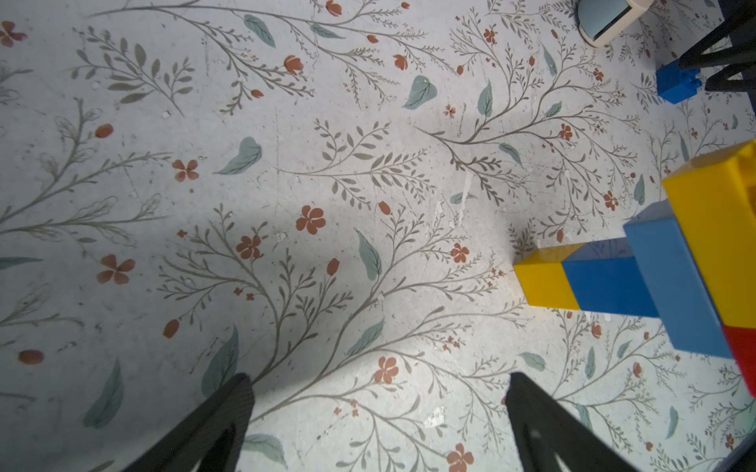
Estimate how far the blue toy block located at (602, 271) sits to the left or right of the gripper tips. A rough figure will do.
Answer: right by 13 cm
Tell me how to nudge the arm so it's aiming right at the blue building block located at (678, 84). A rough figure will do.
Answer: right by 33 cm / up by 10 cm
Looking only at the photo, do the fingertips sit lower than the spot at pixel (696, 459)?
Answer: no
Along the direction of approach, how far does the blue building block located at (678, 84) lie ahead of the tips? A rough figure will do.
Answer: 27 cm
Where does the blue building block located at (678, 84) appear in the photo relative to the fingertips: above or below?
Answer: above
